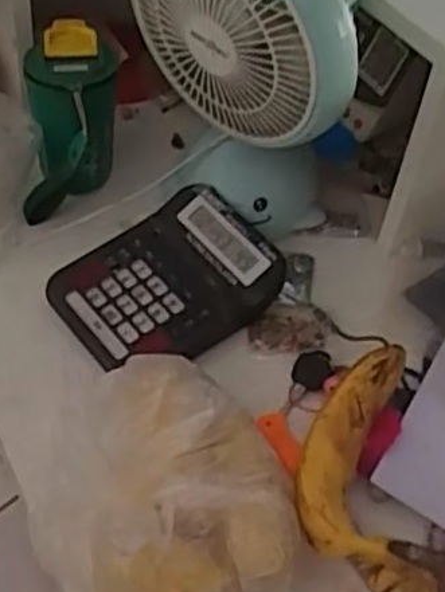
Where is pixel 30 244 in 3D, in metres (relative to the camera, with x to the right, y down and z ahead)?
(-0.181, -0.048, 0.766)

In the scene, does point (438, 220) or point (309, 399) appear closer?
point (309, 399)

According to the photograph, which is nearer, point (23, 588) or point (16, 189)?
point (23, 588)

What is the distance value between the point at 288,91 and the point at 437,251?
0.254 m

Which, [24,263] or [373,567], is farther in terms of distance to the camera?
[24,263]

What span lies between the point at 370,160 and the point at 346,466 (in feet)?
1.322

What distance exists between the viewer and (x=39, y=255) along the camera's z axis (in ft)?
2.477

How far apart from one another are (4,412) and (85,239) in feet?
0.666

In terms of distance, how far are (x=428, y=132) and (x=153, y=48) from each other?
0.253 meters

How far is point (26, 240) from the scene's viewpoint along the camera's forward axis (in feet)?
2.525

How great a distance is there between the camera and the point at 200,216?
2.514ft

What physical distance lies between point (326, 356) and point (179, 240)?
175 mm

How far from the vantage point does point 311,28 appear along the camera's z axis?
0.592 metres

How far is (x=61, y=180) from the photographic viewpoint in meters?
0.773

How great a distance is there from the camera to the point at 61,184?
0.776 meters

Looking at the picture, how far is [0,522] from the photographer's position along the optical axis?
692 millimetres

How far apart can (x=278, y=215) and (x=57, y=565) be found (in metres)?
0.392

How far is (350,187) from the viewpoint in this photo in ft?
2.937

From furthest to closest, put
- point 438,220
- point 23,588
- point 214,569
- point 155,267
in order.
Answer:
point 438,220 → point 155,267 → point 23,588 → point 214,569

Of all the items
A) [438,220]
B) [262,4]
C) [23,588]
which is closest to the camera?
[262,4]

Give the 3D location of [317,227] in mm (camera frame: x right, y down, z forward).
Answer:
(94, -68, 828)

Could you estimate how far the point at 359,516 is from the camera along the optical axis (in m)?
0.628

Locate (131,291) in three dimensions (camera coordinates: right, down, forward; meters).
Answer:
(-0.080, -0.004, 0.719)
